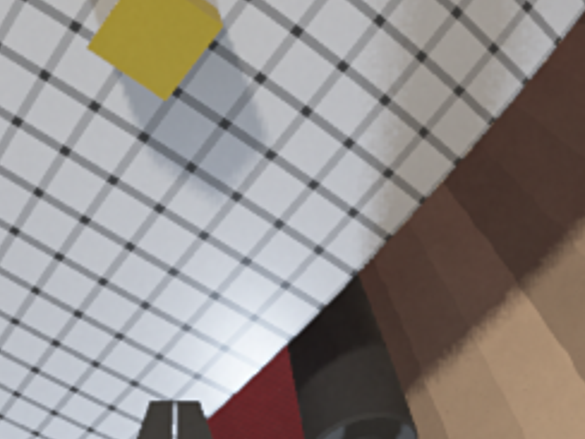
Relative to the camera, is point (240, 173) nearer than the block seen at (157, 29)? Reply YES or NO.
NO
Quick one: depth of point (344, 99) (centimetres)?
approximately 34.1cm
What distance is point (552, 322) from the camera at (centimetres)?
approximately 62.9cm
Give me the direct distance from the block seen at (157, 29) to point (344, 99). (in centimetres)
approximately 11.9cm
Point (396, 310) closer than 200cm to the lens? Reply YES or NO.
YES
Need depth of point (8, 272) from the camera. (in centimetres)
approximately 36.2cm
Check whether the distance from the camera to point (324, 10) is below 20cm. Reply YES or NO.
NO
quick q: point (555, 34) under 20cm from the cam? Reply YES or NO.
NO
